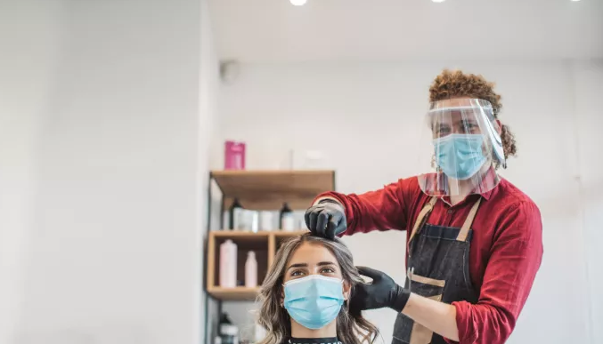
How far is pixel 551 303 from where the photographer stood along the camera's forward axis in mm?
4330

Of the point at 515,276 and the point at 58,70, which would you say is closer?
the point at 515,276

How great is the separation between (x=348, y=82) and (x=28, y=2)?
2063 millimetres

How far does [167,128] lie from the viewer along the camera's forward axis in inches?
148

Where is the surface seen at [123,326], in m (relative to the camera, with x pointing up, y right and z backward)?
(-0.77, -0.89, -3.49)

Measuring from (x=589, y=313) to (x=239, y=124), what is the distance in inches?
99.2

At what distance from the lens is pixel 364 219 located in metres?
2.43

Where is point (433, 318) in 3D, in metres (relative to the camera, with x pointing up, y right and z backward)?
(-0.42, 0.38, -1.99)

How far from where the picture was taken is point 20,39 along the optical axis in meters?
3.63

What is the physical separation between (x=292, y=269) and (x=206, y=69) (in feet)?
7.13

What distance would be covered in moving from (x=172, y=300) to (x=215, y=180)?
2.90ft

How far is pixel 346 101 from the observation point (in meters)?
4.69

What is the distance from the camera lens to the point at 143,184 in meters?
3.67

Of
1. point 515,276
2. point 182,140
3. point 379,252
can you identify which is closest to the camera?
point 515,276

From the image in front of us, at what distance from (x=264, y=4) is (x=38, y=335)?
215cm

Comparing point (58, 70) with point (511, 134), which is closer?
point (511, 134)

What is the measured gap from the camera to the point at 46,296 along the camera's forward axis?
11.5 feet

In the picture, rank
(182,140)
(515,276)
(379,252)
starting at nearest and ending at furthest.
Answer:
(515,276) < (182,140) < (379,252)

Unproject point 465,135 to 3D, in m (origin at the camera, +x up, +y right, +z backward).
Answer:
(0.11, 0.51, -2.18)

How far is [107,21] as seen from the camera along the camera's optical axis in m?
3.86

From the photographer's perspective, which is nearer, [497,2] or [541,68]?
[497,2]

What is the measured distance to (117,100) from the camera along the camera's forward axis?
3768 mm

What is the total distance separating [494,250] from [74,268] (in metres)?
2.25
